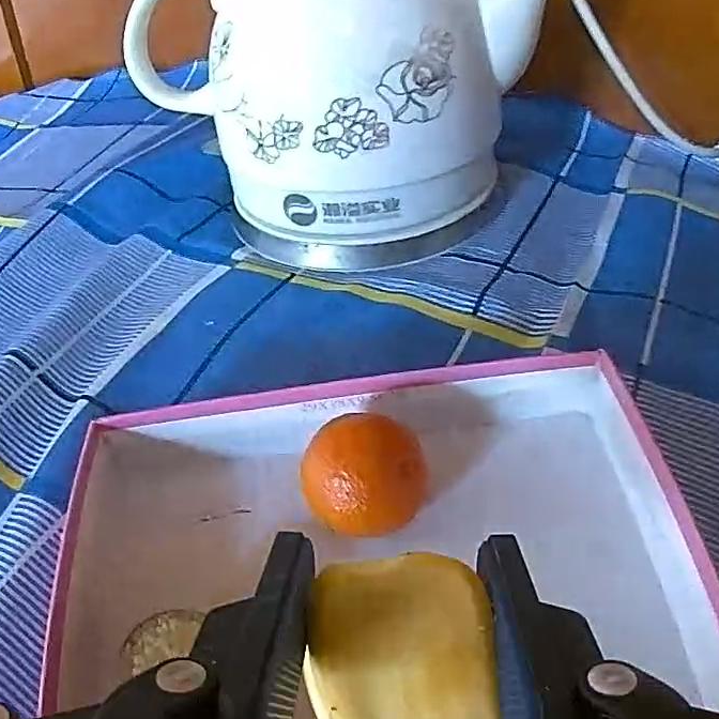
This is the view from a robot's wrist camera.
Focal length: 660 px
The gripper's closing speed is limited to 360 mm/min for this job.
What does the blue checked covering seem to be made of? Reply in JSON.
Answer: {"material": "fabric"}
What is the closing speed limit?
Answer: 360 mm/min
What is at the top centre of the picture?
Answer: It is a white kettle with a floral pattern.
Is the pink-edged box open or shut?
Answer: The pink-edged box is open.
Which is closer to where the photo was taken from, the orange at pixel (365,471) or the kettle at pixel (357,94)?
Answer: That's the orange.
